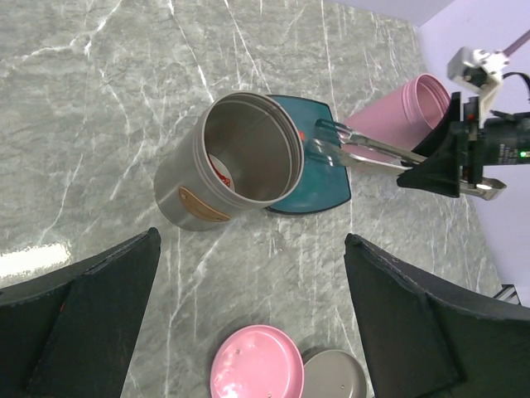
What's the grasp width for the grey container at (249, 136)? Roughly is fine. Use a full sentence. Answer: The breadth of the grey container at (249, 136) is about 9 cm.
